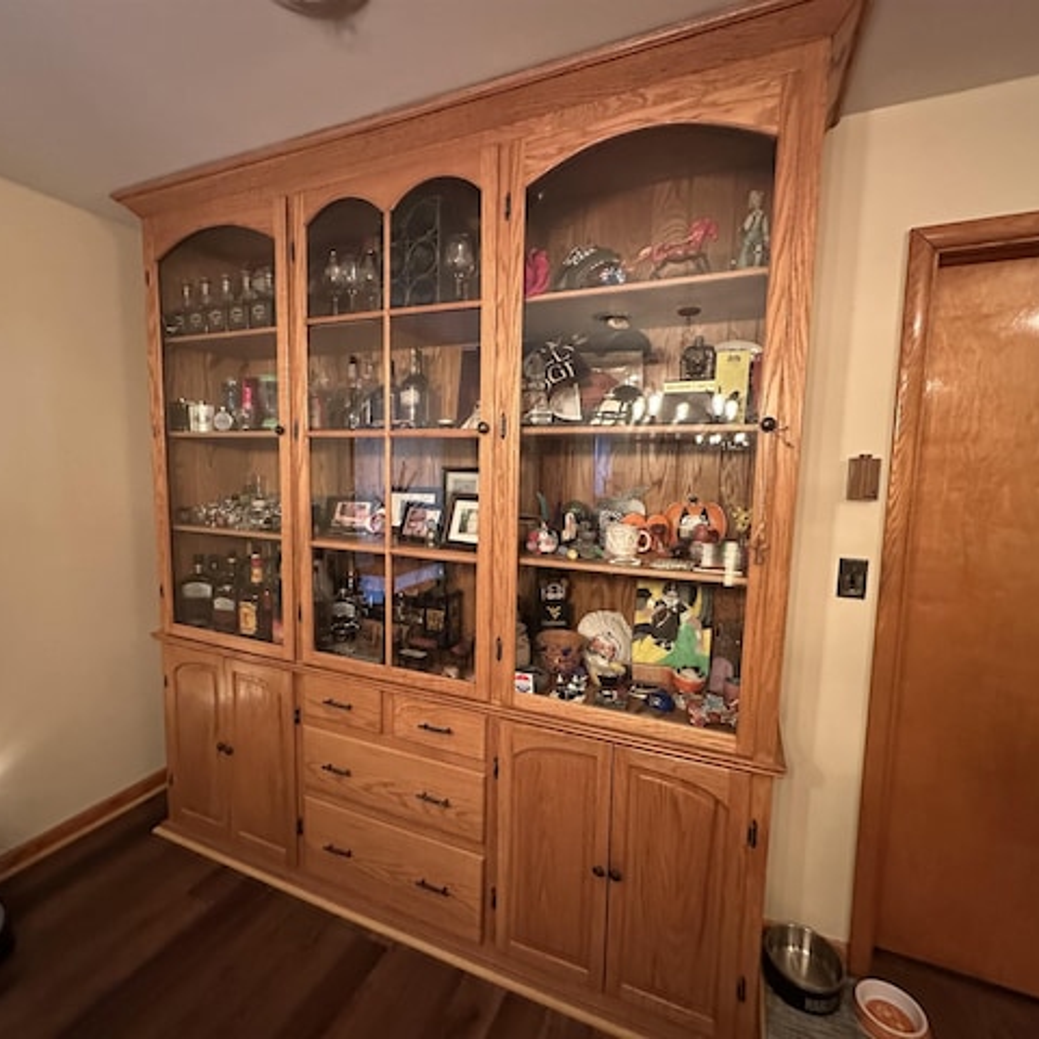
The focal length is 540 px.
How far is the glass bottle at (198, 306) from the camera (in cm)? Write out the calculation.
Endpoints: (201, 279), (201, 333)
True size ≈ 19.9 cm
Size in the image = 333 − 279 = 54 px
Distance from the camera = focal length × true size ÷ size in the image = 540 × 19.9 ÷ 54 = 199.0 cm
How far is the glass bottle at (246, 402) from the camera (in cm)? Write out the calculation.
Endpoints: (248, 376), (247, 429)
True size ≈ 19.6 cm
Size in the image = √((248 − 247)² + (429 − 376)²) = 53 px
Distance from the camera = focal length × true size ÷ size in the image = 540 × 19.6 ÷ 53 = 199.7 cm
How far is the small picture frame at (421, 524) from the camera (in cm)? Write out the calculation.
Endpoints: (420, 499), (420, 545)
True size ≈ 14.6 cm
Size in the image = 545 − 499 = 46 px
Distance from the camera = focal length × true size ÷ size in the image = 540 × 14.6 ÷ 46 = 171.4 cm
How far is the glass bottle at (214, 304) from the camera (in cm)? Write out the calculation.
Endpoints: (210, 278), (210, 332)
True size ≈ 20.0 cm
Size in the image = 332 − 278 = 54 px
Distance from the camera = focal length × true size ÷ size in the image = 540 × 20.0 ÷ 54 = 200.0 cm
